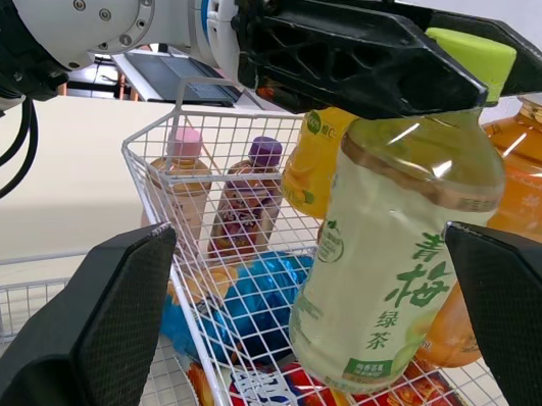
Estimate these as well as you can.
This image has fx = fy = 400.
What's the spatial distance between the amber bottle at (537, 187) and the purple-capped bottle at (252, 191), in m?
roughly 0.244 m
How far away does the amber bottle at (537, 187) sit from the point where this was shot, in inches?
The amber bottle at (537, 187) sits about 7.4 in away.
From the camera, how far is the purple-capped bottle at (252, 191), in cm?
Depth: 38.3 cm.
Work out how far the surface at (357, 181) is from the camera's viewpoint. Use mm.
Looks like 131 mm.
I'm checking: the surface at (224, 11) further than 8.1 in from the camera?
No.
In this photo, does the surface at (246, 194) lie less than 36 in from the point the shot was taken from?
Yes.
